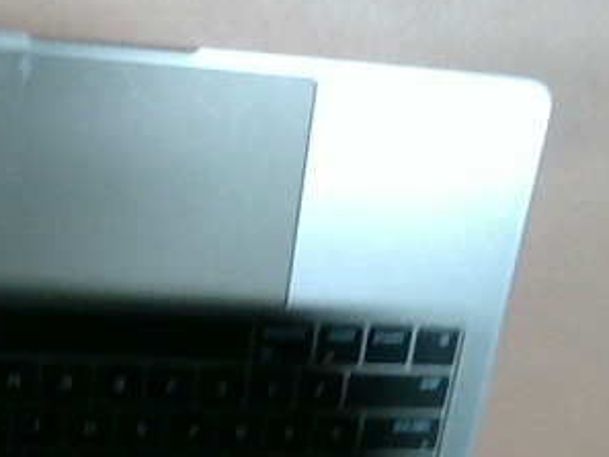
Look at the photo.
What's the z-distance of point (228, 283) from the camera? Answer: Approximately 0.281 m.
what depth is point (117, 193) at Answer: Roughly 0.261 m.
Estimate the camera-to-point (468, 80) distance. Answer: Approximately 0.285 m.
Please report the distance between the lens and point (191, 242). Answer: 0.273 m.
